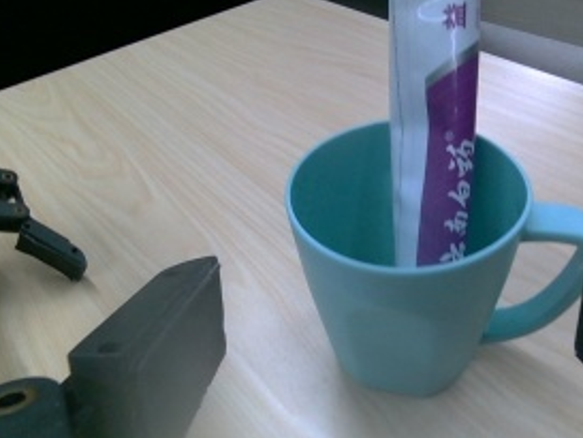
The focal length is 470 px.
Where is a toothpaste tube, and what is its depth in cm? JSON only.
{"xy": [434, 22], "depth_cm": 15.9}
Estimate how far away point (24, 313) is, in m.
0.268
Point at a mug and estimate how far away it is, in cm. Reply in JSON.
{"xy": [408, 317], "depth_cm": 16.0}
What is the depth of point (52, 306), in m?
0.270
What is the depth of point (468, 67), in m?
0.161
